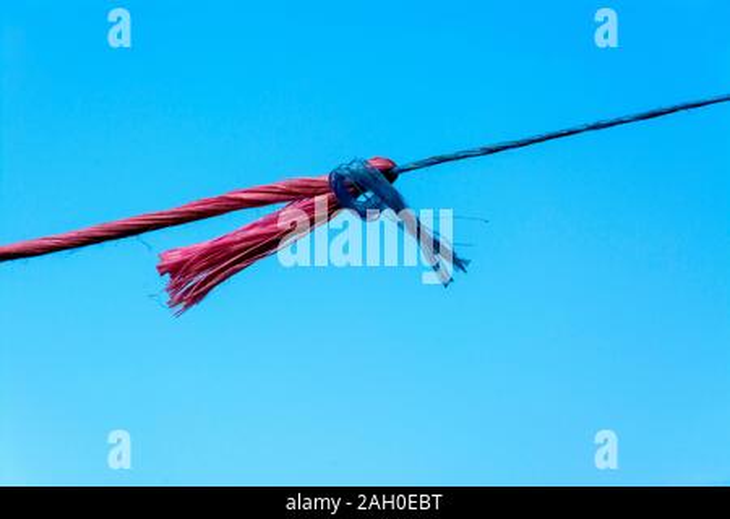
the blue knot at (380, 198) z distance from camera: 55 cm
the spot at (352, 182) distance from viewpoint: 54 cm
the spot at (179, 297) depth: 54 cm
